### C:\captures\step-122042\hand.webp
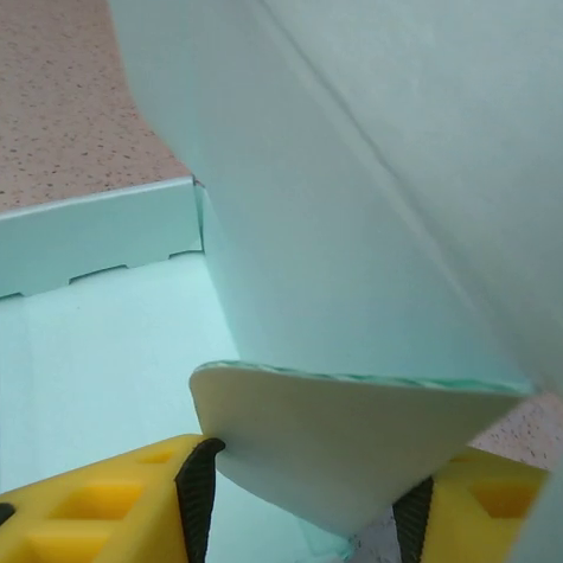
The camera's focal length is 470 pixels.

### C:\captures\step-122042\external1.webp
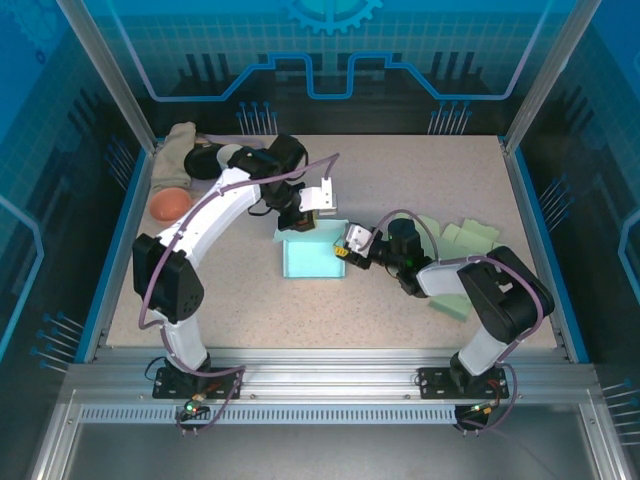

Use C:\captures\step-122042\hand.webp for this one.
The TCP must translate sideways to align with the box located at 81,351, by 9.5 centimetres to the left.
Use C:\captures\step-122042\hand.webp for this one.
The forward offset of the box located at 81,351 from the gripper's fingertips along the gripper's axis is 9.9 centimetres.
